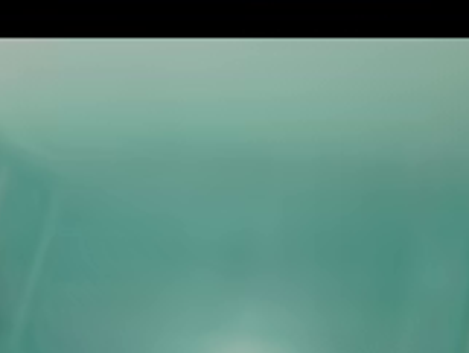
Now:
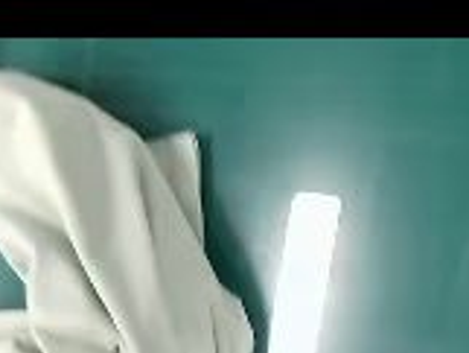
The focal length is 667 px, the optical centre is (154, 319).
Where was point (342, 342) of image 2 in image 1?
out of view
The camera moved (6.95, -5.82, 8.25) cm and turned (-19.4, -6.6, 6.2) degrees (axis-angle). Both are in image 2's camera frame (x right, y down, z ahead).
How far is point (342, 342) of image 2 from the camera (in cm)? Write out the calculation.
Match in image 1: out of view, so can't triangulate
Depth by eye ≈ 40.0 cm
